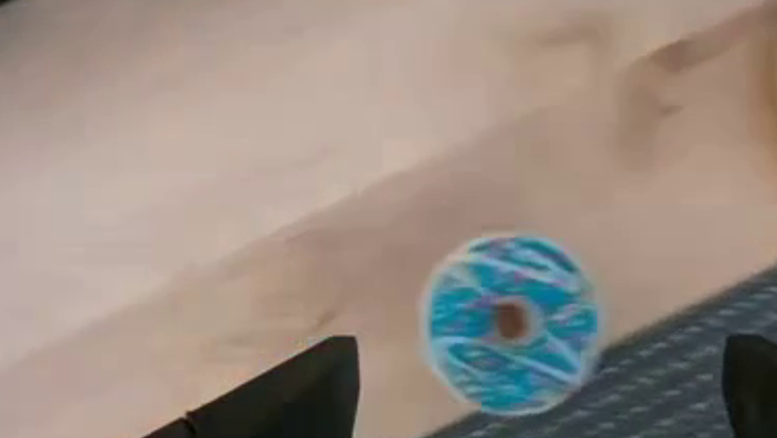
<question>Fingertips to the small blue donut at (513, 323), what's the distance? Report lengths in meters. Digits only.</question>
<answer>0.066</answer>
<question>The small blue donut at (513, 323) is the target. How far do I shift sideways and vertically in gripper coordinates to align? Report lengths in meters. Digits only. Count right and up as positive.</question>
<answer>[-0.003, -0.022]</answer>
